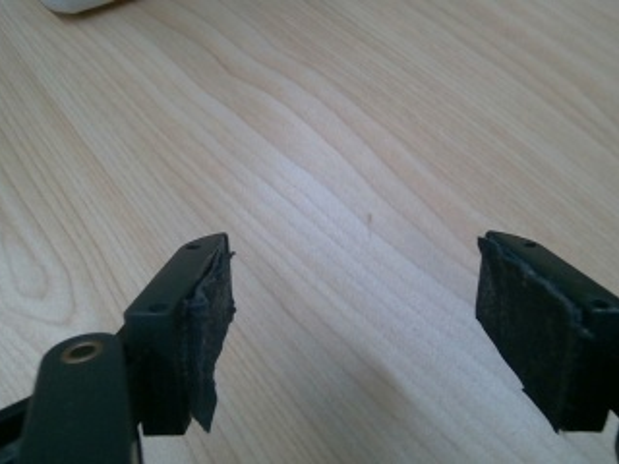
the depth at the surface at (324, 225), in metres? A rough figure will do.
0.16 m
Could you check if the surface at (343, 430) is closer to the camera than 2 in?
nope
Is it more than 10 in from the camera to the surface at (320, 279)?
nope
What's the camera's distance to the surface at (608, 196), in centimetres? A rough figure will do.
18 cm
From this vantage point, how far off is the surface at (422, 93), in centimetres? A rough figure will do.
20 cm
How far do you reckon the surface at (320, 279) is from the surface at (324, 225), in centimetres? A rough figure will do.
2 cm
